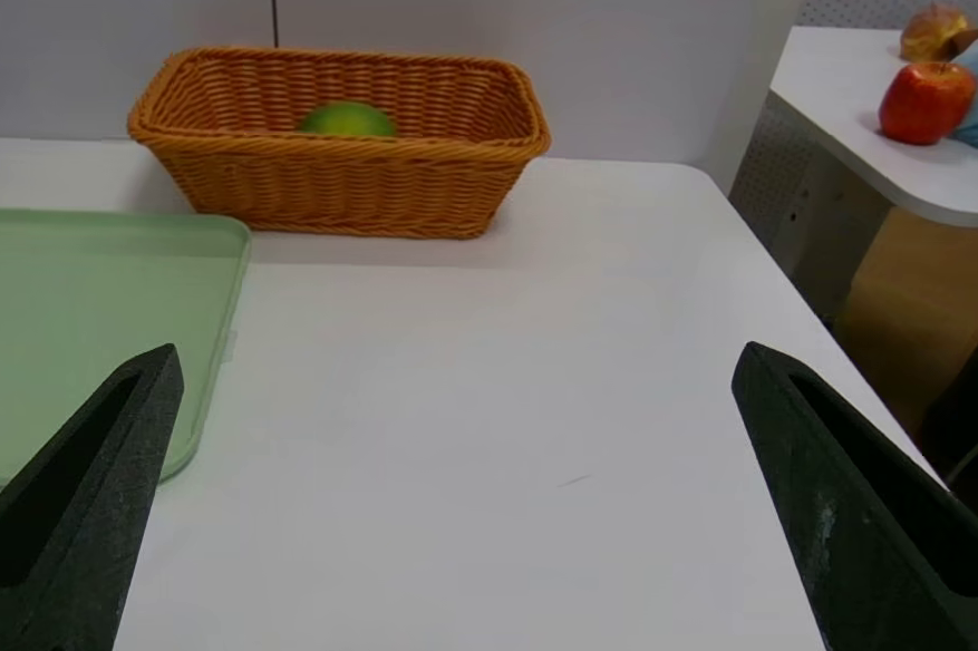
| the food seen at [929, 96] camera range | 70 cm |
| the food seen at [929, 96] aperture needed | 7 cm |
